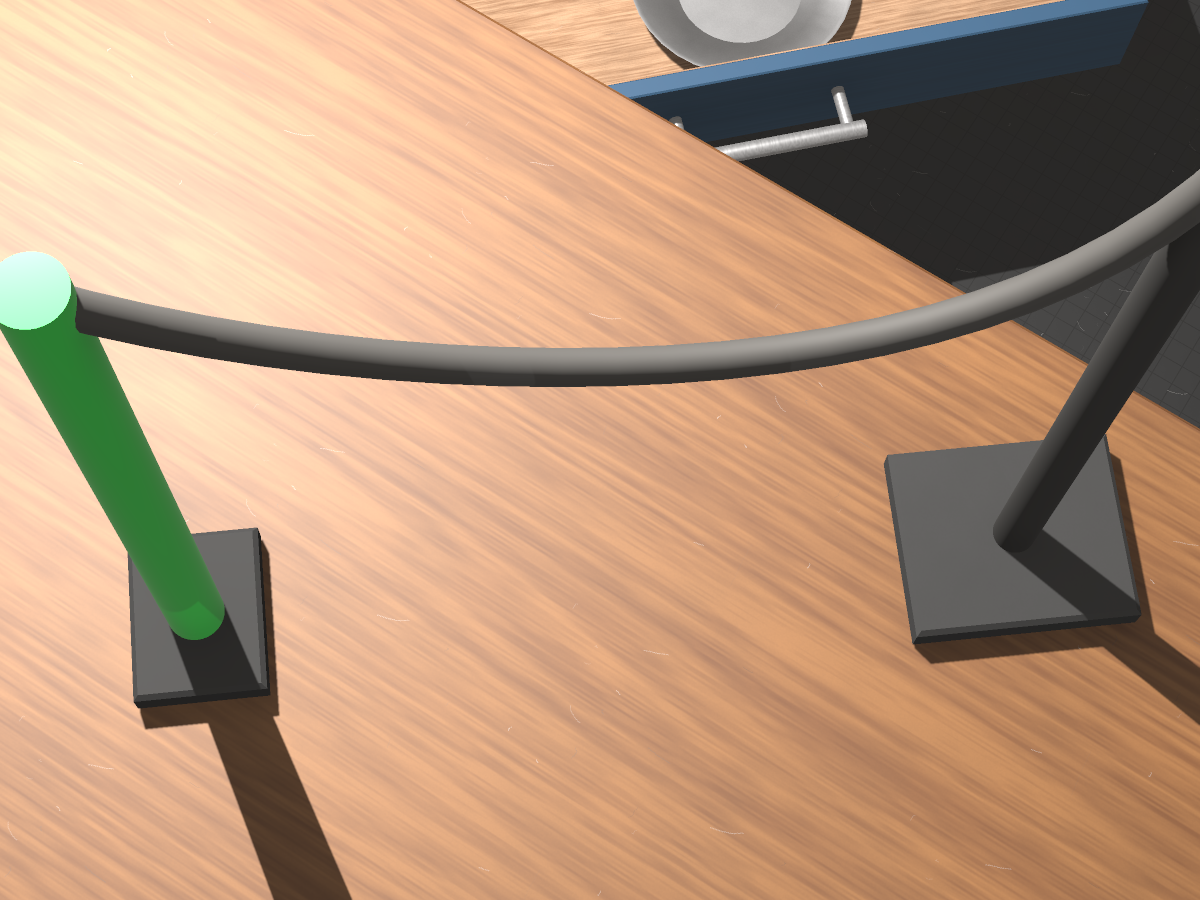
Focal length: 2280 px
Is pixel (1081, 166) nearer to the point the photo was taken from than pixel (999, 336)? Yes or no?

no

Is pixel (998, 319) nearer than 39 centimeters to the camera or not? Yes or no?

no

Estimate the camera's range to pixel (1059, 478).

about 83.3 centimeters

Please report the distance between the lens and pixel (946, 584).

about 91.2 centimeters

